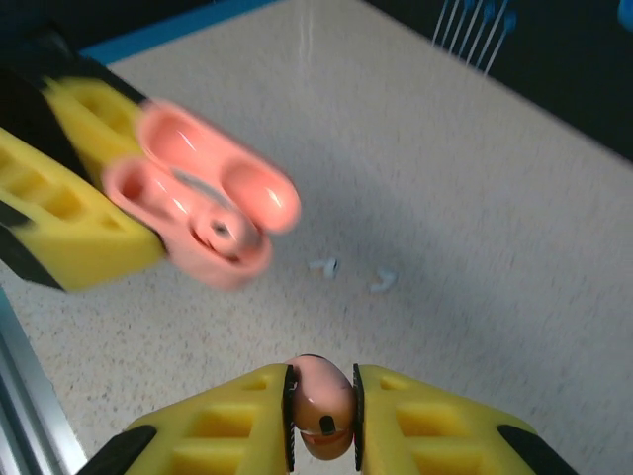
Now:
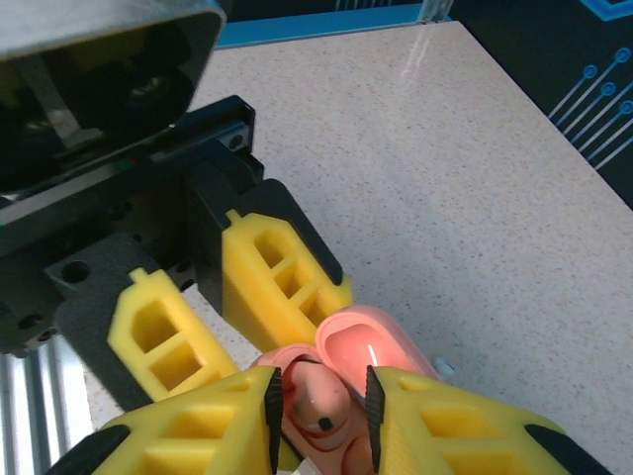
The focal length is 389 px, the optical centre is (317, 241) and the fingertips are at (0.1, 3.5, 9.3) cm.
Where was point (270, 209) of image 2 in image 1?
[81, 72]
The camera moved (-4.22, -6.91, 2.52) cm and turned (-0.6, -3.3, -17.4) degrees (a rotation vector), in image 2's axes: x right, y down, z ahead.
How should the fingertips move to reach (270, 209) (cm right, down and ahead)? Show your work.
Match in image 1: (81, 72)
Lens distortion: small
Corrected for the turn = (81, 72) rotated by (0.6, 3.3, 17.4) degrees = (169, 14)
Parallax in y = 14 − 209 = -195 px
Pixels from centre = 14 − 241 = -227 px
Depth = (focal length × move down − pixels from centre × move ahead) ÷ parallax = (389 × (-6.91) − (-227) × 2.52) ÷ (-195) = (-2687.99 − (-572.04)) ÷ (-195) = -2115.95 ÷ (-195) = 10.9 cm
Right of the camera = (x − centre x) × depth ÷ focal length = (270 − 317) × 10.9 ÷ 389 = -1.3 cm
Down from the camera = (y − centre y) × depth ÷ focal length = (209 − 241) × 10.9 ÷ 389 = -0.9 cm
From the fingertips = (right, down, depth) − fingertips = (-1.3, -0.9, 10.9) − (0.1, 3.5, 9.3) = (-1.4, -4.4, 1.6) cm
Between the fingers? no
